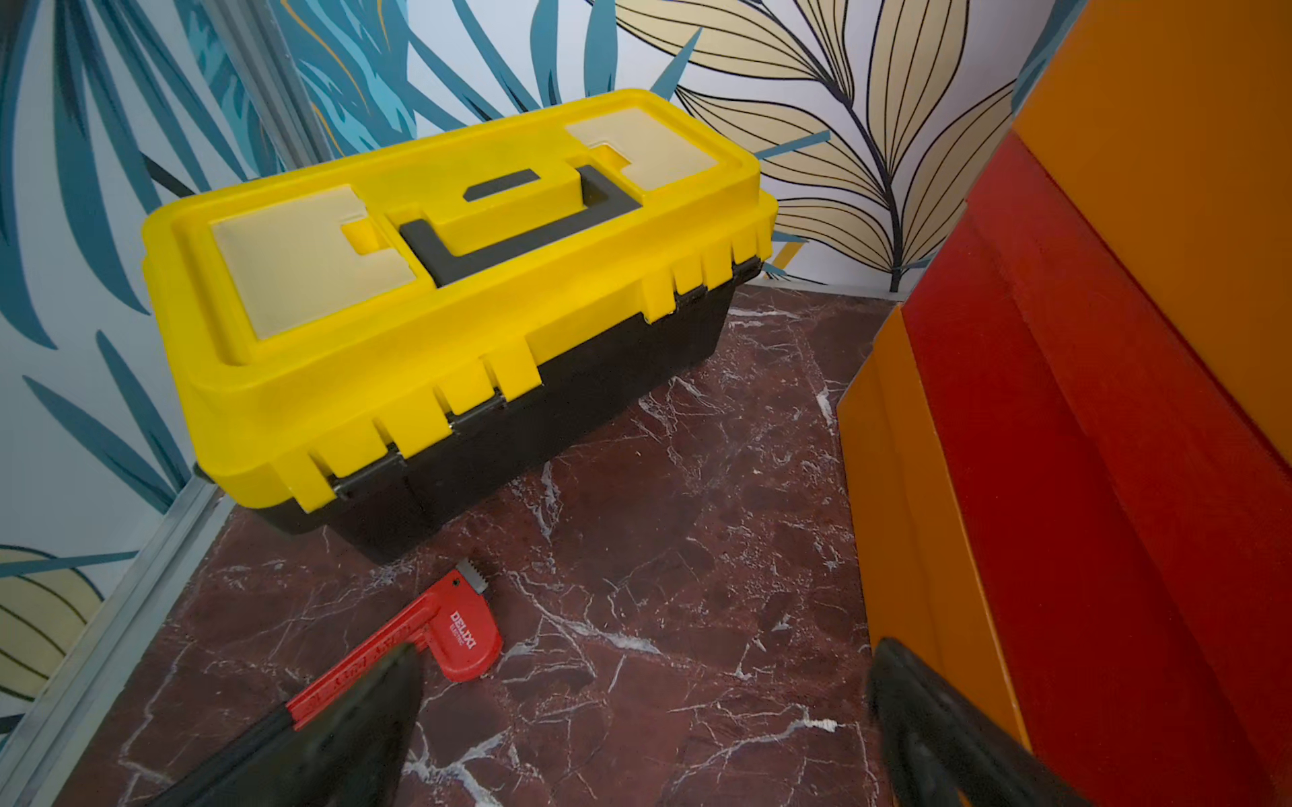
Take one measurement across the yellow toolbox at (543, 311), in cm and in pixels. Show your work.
Physical size ≈ 33.4 cm
Opposite edges: (182, 403), (768, 255)
Size in the image = √((768 − 182)² + (403 − 255)²) = 604 px
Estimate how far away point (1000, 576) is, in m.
0.21
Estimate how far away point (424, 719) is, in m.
0.27
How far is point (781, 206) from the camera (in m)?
0.50
